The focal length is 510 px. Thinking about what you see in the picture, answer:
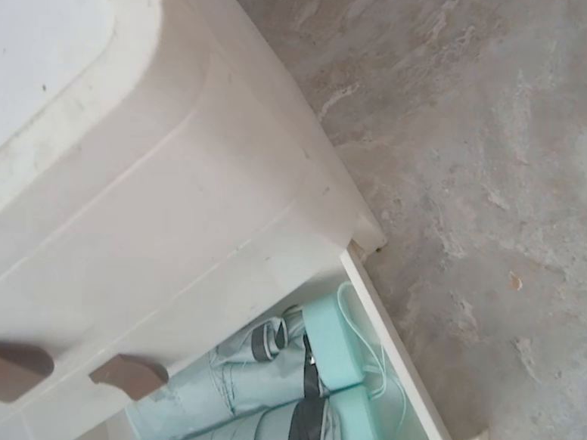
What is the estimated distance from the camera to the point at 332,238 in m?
0.272

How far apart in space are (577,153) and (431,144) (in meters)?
0.093

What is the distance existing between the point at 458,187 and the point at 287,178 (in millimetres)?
178

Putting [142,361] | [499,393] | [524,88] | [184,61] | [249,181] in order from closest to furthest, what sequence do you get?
[184,61]
[249,181]
[142,361]
[499,393]
[524,88]

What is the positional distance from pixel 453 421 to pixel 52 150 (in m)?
0.271

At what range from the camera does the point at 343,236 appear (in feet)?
0.921

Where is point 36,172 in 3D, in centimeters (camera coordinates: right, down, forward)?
(-7.0, -1.2, 14.0)

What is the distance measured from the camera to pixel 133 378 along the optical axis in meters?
0.270

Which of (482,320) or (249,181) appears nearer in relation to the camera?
(249,181)

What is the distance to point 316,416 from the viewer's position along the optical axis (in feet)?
1.011

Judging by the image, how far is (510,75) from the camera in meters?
0.348

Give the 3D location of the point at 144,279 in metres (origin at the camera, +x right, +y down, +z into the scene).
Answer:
(-0.060, 0.022, 0.208)

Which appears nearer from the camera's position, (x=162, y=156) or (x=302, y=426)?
(x=162, y=156)

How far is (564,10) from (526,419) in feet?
0.833

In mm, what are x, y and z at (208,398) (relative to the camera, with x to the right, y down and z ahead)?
(-55, 107, 332)

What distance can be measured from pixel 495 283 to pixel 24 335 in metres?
0.261

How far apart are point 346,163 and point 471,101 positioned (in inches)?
3.89

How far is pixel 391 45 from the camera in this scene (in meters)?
0.393

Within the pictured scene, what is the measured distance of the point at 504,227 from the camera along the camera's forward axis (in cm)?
32.6

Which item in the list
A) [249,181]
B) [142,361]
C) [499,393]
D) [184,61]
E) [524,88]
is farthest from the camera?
[524,88]

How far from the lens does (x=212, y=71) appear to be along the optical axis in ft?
0.499

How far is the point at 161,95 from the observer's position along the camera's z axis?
13.9cm
